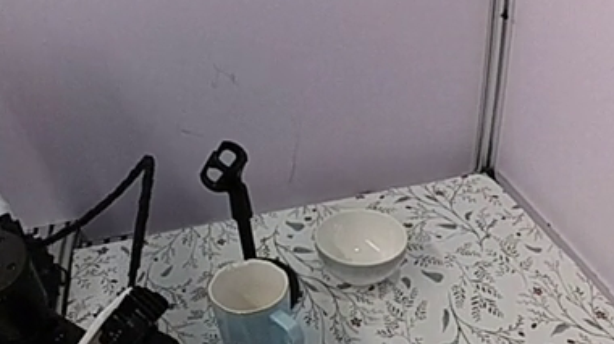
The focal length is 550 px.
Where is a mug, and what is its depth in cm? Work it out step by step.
Location: (249, 297)
Endpoints: (218, 326), (290, 304)
Span in the image = √((290 - 218)² + (326 - 304)²) = 75 px
True span ≈ 7.9 cm
Depth = focal length × true span / span in the image = 550 × 7.9 / 75 = 57.9 cm
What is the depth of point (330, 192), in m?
0.961
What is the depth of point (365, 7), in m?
0.793
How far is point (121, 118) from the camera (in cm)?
79.6
